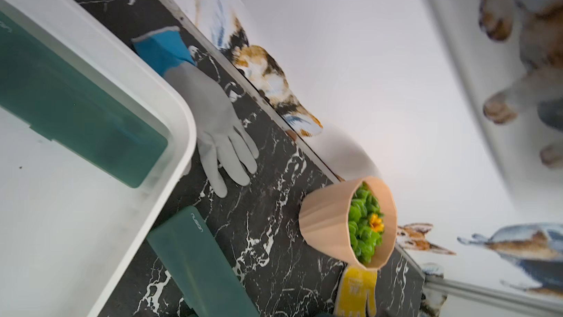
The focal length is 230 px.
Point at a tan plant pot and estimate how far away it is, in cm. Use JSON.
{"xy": [326, 203], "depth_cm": 36.9}
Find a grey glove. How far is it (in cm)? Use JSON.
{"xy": [225, 143], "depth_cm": 33.1}
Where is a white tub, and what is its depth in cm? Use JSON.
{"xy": [45, 226], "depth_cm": 24.1}
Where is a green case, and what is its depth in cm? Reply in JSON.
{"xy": [183, 243], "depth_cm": 29.4}
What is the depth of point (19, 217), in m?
0.230
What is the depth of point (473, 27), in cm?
23.4
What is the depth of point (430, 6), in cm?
23.6
